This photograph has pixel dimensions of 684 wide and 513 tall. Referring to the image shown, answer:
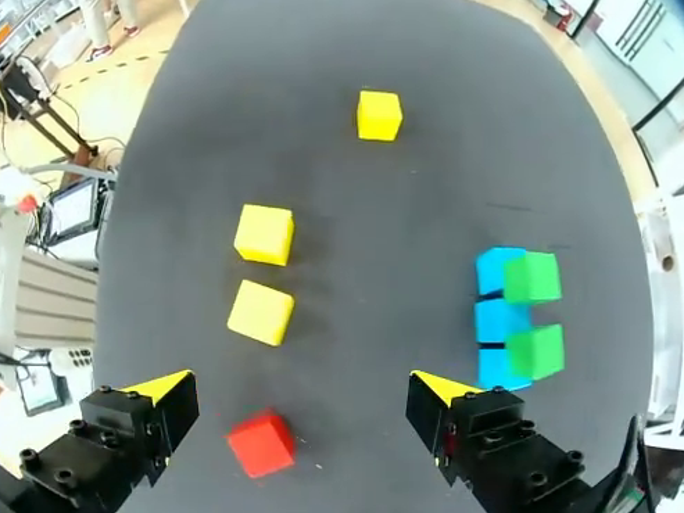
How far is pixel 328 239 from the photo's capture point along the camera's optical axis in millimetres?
207

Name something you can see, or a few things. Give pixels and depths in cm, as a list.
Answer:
- blue cubes (494, 320): 18.0 cm
- red cube (261, 442): 13.8 cm

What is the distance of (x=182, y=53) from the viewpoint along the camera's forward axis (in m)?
0.258

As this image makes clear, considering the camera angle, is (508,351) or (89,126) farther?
(89,126)

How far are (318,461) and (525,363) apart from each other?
150mm

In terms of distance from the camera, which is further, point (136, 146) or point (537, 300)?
point (136, 146)

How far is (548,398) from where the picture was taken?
187mm

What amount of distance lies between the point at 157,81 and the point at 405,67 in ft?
0.919

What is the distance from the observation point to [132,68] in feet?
4.085

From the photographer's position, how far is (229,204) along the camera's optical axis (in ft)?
0.683

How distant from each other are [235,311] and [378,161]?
0.159 meters

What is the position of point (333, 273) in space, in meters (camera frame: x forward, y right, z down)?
(0.201, -0.006, 0.012)

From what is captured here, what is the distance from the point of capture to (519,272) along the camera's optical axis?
0.537 feet

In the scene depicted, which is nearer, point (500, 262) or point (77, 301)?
point (500, 262)

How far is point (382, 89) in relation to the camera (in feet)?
0.839

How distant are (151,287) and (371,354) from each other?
167 mm

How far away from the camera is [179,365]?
17.3 cm

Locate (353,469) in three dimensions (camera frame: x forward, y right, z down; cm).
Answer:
(16.4, 1.1, 14.6)
